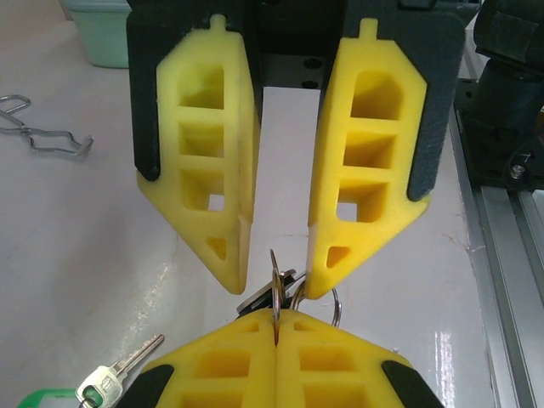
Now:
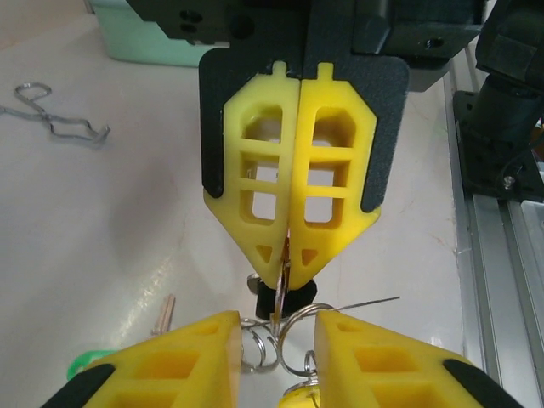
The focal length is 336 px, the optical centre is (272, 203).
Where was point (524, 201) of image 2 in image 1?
[536, 191]
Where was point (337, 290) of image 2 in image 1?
[347, 299]
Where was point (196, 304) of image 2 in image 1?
[195, 325]
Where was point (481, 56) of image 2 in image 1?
[480, 38]
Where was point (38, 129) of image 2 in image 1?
[17, 144]
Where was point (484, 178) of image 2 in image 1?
[491, 168]
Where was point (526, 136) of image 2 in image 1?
[532, 122]
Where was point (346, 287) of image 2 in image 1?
[355, 296]
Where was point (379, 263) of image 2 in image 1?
[388, 267]
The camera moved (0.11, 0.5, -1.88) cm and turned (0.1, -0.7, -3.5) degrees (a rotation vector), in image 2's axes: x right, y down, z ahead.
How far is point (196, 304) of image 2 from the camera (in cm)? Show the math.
In image 1: (195, 325)
Lens distortion: small
Without the rotation = (195, 325) rotated by (-0.1, 0.7, 3.5) degrees = (192, 321)
Shift in y = 321 - 304 = 17 px
Pixels from centre = 321 - 203 = 118 px
Depth = (focal length * move down - pixels from centre * move ahead) / shift = (336 * 0.5 - 118 * (-1.88)) / 17 = (168 - (-221.84)) / 17 = 389.84 / 17 = 22.9 cm
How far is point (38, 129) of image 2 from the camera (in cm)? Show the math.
In image 1: (17, 144)
Lens distortion: small
Without the rotation = (17, 144) rotated by (-0.1, 0.7, 3.5) degrees = (27, 130)
Shift in x = 27 - 38 = -11 px
Pixels from centre = 27 - 272 = -245 px
Depth = (focal length * move right - pixels from centre * move ahead) / shift = (336 * 0.11 - (-245) * (-1.88)) / (-11) = (36.96 - 460.6) / (-11) = -423.64 / (-11) = 38.5 cm
